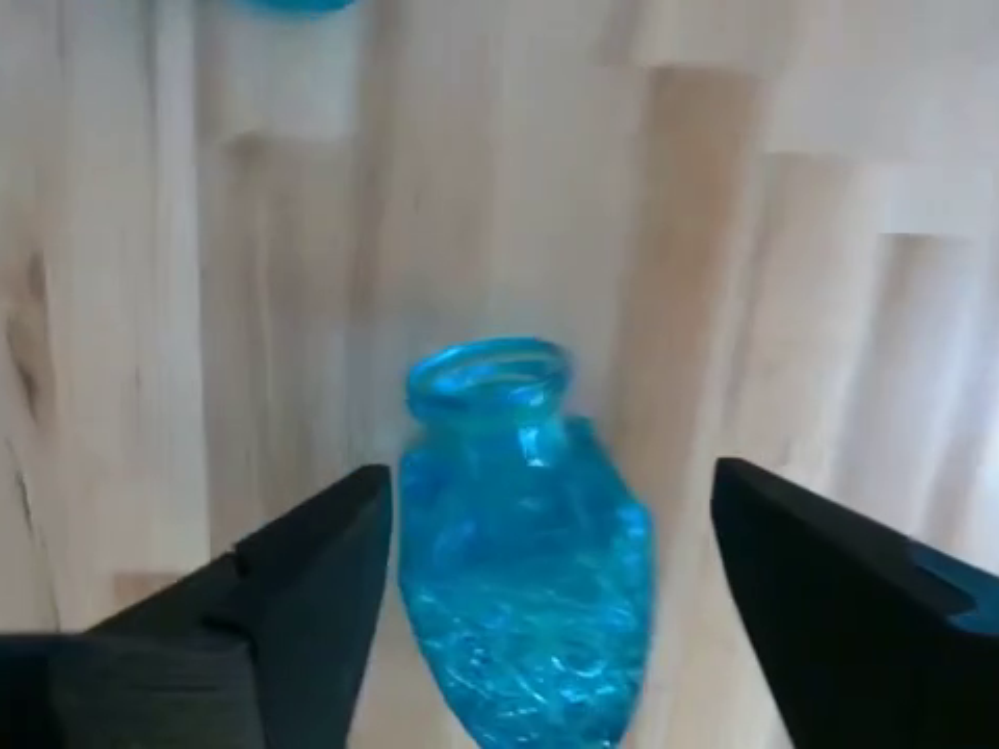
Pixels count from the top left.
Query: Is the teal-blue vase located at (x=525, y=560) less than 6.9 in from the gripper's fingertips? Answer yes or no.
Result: yes
